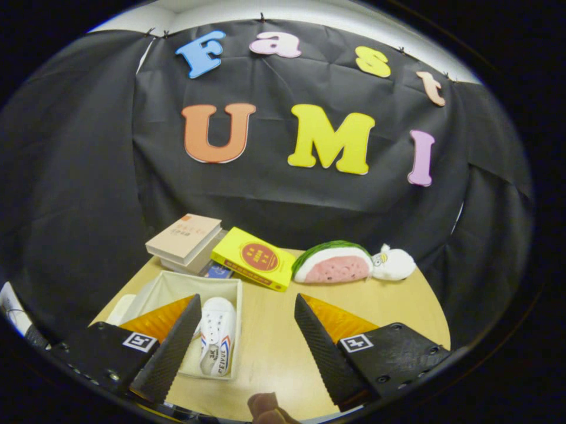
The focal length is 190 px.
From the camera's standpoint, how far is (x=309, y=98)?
24.82 inches

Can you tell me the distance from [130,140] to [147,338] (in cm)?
101.4

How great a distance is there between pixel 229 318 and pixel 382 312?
1.629ft

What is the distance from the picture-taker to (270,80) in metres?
0.602

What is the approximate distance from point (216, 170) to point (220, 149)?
104 millimetres

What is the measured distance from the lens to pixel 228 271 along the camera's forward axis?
1.883 ft

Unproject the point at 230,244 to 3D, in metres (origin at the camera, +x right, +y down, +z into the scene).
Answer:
(-0.173, 0.122, 0.605)

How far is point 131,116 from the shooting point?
583mm

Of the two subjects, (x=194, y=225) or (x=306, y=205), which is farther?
(x=306, y=205)

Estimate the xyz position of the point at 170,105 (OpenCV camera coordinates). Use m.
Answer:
(-0.490, -0.578, 0.626)

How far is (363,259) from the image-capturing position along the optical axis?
2.036 feet

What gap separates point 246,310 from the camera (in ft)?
1.510

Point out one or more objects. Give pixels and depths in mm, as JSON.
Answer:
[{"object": "yellow book", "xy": [255, 259], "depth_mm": 588}, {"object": "storage box", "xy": [194, 288], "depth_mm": 388}, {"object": "watermelon toy", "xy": [333, 264], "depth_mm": 594}, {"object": "small white toy", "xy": [394, 264], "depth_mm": 590}, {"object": "bench", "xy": [273, 347], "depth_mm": 346}]

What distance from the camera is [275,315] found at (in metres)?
0.456

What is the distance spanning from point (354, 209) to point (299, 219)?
25.4 cm

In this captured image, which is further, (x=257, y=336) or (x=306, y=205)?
(x=306, y=205)

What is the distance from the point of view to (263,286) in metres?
0.573

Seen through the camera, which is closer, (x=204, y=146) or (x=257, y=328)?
(x=257, y=328)
